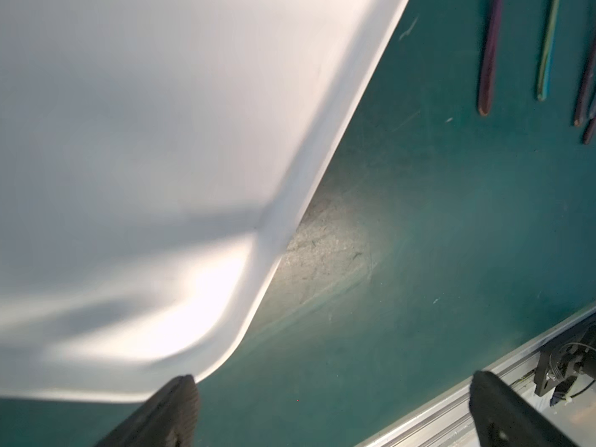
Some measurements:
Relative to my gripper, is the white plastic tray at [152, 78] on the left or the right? left
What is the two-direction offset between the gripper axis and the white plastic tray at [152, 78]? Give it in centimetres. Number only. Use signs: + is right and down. [-6.0, -8.3]
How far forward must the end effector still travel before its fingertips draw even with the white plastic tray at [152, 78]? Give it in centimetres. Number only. 4.0
